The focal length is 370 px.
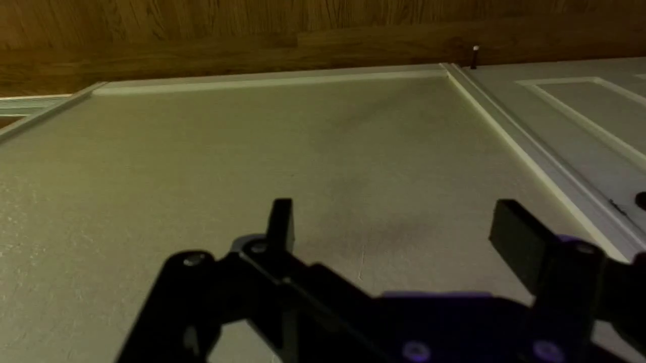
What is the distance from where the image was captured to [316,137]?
2.754ft

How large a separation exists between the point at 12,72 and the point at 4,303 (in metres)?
1.274

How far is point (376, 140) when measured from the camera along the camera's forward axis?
0.814 meters

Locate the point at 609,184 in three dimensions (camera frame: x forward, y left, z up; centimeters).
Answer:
(61.8, -47.5, -0.2)

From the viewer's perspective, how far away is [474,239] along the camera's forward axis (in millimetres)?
526

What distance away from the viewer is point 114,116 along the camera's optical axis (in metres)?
1.053

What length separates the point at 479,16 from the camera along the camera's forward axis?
1199 millimetres

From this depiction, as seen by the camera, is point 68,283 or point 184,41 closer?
point 68,283

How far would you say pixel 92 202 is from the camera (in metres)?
0.669

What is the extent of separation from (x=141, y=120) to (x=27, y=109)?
26.46 inches

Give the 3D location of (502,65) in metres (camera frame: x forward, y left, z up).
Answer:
(1.255, -0.602, 0.399)

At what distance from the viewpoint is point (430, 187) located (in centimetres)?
64.3

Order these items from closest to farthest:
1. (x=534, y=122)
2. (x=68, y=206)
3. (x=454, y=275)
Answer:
1. (x=454, y=275)
2. (x=68, y=206)
3. (x=534, y=122)

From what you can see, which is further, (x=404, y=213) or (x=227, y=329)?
(x=404, y=213)

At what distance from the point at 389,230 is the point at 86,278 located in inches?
16.90

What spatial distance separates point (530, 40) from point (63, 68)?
1635mm

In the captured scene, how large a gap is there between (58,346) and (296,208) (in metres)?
0.348

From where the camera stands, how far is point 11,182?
0.752 m

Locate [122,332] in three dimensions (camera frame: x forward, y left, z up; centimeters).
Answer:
(42.7, 23.3, -17.3)

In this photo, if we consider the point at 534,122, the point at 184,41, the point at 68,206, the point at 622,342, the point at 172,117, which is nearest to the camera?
the point at 622,342

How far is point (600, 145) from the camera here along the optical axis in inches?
28.92

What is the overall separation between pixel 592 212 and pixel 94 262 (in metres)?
0.728

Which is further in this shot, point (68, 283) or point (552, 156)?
point (552, 156)
